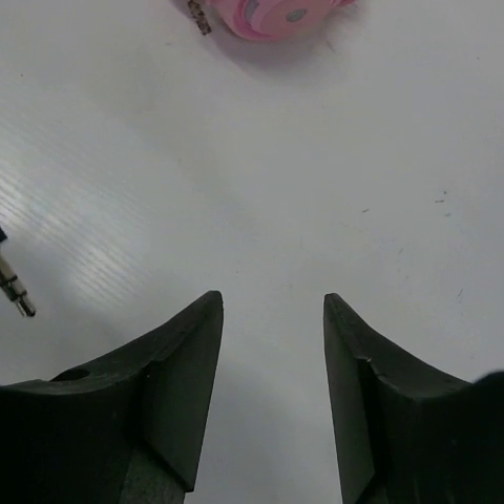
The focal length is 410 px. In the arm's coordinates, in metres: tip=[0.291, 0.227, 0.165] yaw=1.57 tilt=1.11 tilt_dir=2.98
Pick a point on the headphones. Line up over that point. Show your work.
Headphones: at (255, 20)
Spot straight below the gripper: (212, 319)
Error right in the image ~ 0.014 m
Error up in the image ~ 0.208 m
Image right, in the arm's axes = (cos(yaw), sin(yaw)) = (cos(1.57), sin(1.57)) = (0.001, 1.000)
Image up, in the arm's axes = (-sin(yaw), cos(yaw)) = (-1.000, 0.001)
Move = error right * image right + error up * image up = 0.014 * (0.001, 1.000) + 0.208 * (-1.000, 0.001) = (-0.208, 0.014) m
Goal = tip + move = (0.291, 0.227) + (-0.208, 0.014) = (0.083, 0.241) m
Distance to move = sqrt((-0.208)**2 + 0.014**2) = 0.208 m
Lined up before the move (within 0.02 m)? 0.208 >= 0.02, so no
